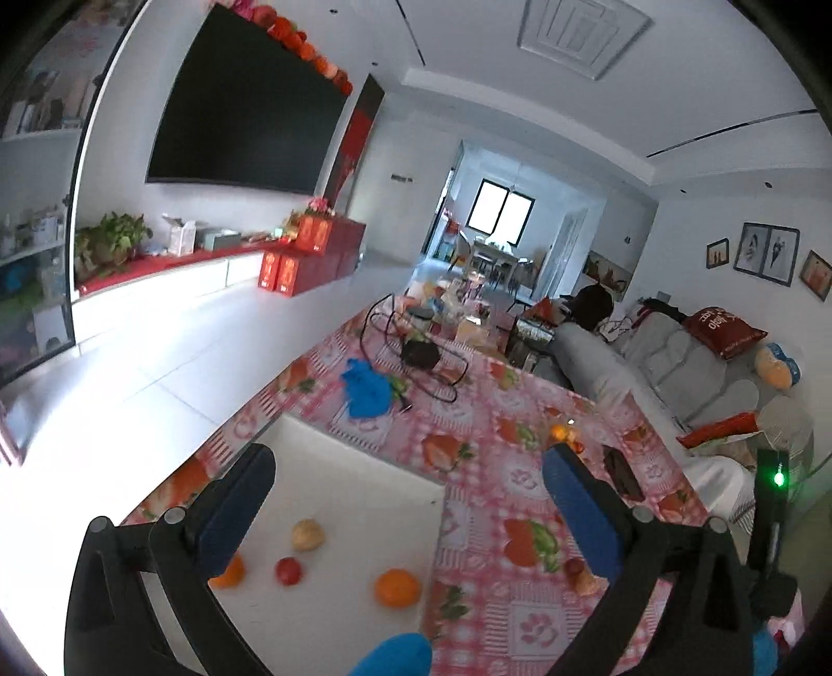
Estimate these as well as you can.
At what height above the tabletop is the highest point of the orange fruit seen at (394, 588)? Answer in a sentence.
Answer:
The top of the orange fruit seen at (394, 588) is 1.4 inches above the tabletop.
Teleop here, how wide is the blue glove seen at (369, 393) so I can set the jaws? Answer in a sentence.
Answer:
To grasp the blue glove seen at (369, 393), the gripper must open about 2.6 inches.
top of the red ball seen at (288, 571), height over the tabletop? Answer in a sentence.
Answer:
Measured up from the tabletop, the highest point of the red ball seen at (288, 571) is at 1.1 inches.
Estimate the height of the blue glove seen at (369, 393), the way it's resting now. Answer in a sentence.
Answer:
The blue glove seen at (369, 393) stands 1.1 inches high.
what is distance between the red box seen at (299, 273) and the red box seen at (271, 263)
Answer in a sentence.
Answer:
A straight line from the red box seen at (299, 273) to the red box seen at (271, 263) would be 9.1 inches long.
